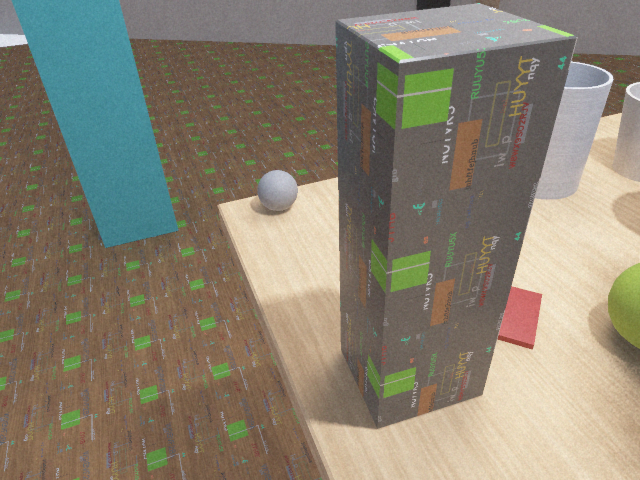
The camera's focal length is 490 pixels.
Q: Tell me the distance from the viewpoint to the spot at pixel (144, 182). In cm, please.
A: approximately 161.6 cm
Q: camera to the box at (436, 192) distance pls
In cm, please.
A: approximately 20.1 cm
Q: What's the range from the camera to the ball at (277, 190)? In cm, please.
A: approximately 46.2 cm
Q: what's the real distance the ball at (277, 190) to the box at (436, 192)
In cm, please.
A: approximately 27.7 cm
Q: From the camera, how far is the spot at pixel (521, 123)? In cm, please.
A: approximately 19.4 cm
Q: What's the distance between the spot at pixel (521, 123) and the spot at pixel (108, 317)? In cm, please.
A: approximately 144.4 cm
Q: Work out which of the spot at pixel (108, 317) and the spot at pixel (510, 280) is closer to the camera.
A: the spot at pixel (510, 280)
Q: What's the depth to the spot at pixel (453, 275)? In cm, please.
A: approximately 23.4 cm
